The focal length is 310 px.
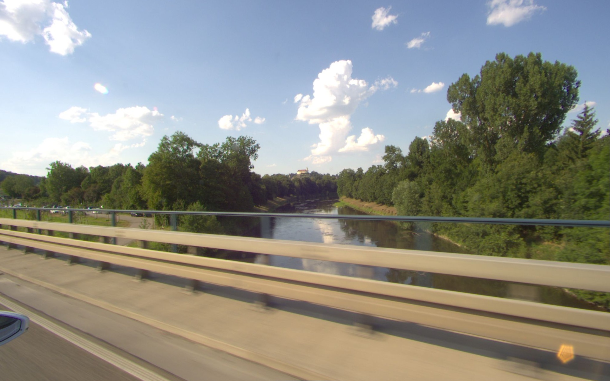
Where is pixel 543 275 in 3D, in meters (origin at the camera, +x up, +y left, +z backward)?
(-8.64, -27.03, -35.44)

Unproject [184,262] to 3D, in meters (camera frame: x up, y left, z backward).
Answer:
(-8.79, 16.75, -43.25)

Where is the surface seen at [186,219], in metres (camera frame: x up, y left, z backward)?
(-3.75, 19.82, -52.04)

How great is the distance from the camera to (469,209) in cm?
4992

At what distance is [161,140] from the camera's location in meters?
70.6

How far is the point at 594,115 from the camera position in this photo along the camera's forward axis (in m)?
47.9

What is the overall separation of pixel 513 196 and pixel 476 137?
94.3 feet

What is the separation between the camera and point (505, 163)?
56351 mm

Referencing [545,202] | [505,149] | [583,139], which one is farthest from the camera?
[505,149]

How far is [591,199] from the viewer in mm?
30760

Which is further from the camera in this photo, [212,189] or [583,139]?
[212,189]

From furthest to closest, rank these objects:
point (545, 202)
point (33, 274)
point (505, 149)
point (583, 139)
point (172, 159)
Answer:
point (172, 159), point (505, 149), point (583, 139), point (545, 202), point (33, 274)

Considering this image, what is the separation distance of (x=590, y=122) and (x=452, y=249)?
2807 cm

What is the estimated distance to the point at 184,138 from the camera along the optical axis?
71382 mm

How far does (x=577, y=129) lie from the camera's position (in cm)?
4798

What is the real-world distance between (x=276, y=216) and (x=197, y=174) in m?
71.8

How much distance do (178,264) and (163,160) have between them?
32199 millimetres

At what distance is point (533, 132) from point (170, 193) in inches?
2947

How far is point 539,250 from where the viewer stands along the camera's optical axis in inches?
1453

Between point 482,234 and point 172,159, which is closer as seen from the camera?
point 482,234

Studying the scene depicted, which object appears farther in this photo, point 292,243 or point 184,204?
point 184,204

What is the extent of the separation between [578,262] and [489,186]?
29.8 meters

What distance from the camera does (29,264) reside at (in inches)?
267
